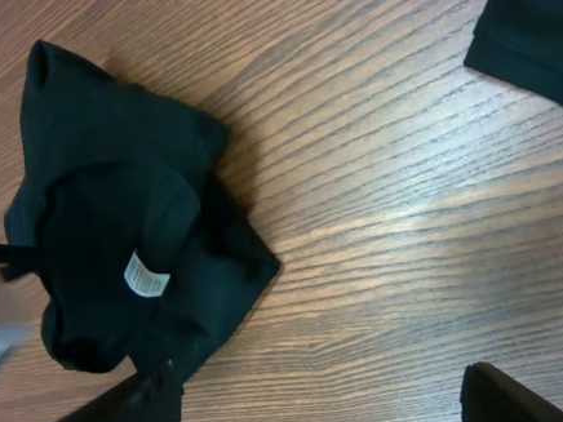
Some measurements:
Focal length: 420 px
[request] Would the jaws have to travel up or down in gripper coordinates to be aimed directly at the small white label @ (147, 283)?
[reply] down
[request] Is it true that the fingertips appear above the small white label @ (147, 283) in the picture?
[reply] no
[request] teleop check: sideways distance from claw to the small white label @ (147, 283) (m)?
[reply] 0.117 left
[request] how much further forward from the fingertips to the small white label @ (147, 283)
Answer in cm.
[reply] 16.8
